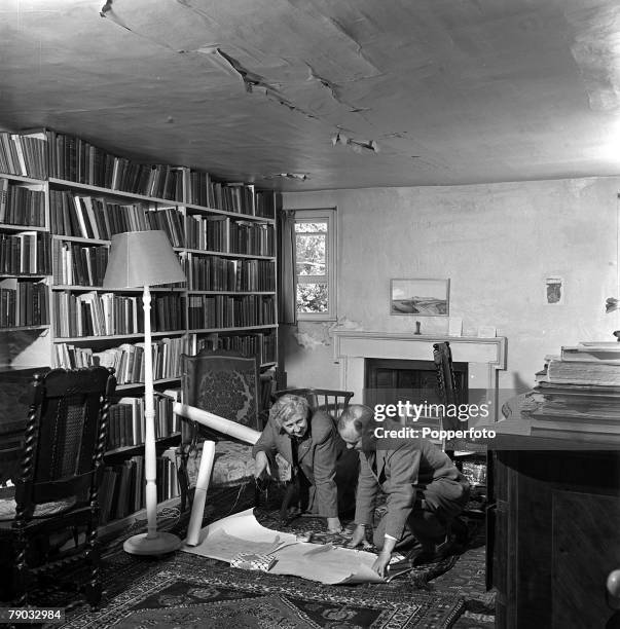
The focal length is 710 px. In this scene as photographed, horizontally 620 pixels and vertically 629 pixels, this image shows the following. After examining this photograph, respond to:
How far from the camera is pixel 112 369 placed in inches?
132

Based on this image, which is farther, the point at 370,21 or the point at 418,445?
the point at 418,445

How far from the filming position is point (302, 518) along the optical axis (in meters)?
4.76

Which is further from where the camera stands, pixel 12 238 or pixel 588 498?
pixel 12 238

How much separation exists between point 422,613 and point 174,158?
3598 millimetres

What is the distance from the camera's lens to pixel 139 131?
14.4ft

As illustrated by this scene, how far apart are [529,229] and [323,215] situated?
200 cm

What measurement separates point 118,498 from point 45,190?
2.02m

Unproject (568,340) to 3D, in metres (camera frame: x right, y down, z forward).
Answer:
(2.29, 0.23, 6.31)

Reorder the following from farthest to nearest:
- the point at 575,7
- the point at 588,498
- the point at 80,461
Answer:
the point at 80,461, the point at 575,7, the point at 588,498

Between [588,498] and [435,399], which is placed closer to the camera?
[588,498]

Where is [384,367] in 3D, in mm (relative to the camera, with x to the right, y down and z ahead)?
(737, 527, 7070)

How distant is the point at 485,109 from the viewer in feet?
12.9

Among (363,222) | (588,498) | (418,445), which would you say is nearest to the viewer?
(588,498)

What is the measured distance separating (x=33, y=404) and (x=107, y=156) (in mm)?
2352

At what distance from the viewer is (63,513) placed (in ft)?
10.5

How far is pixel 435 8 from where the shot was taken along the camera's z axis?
254cm

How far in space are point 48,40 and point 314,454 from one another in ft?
9.16

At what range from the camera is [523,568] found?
129 cm

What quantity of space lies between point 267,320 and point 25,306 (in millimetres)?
3012

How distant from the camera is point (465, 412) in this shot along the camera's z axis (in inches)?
260

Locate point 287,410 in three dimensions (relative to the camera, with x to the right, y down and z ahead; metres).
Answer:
(-0.14, 0.58, 4.30)

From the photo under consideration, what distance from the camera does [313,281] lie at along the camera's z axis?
725 centimetres
